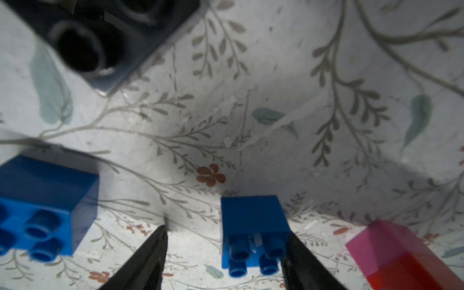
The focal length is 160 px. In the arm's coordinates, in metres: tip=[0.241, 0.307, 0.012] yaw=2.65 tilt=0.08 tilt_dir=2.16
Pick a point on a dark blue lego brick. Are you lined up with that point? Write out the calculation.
Dark blue lego brick: pixel (253, 218)
Going straight down, the gripper lands at: (226, 234)
Gap right in the picture: about 0.013 m
Gap up in the picture: about 0.023 m
Picture right, in the arm's axes = (cos(yaw), sin(yaw)) = (cos(2.65), sin(2.65)) = (-0.882, 0.472)
Picture up, in the arm's axes = (-sin(yaw), cos(yaw)) = (-0.472, -0.882)
Move = gap right * picture right + gap up * picture up = 0.013 * (-0.882, 0.472) + 0.023 * (-0.472, -0.882) = (-0.022, -0.014) m
New position = tip + move = (0.241, 0.307) + (-0.022, -0.014) = (0.219, 0.293) m
Distance to move = sqrt((-0.022)^2 + (-0.014)^2) = 0.026 m
Lined up (within 0.02 m)? 0.026 >= 0.02, so no
